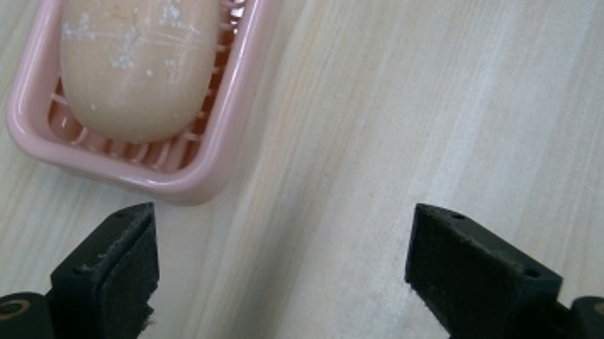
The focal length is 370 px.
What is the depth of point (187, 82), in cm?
12.8
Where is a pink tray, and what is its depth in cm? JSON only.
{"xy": [177, 168], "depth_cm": 14.7}
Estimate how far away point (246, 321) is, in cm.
16.0
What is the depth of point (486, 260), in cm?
7.2
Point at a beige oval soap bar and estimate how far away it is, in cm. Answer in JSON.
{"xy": [138, 43], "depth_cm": 12.4}
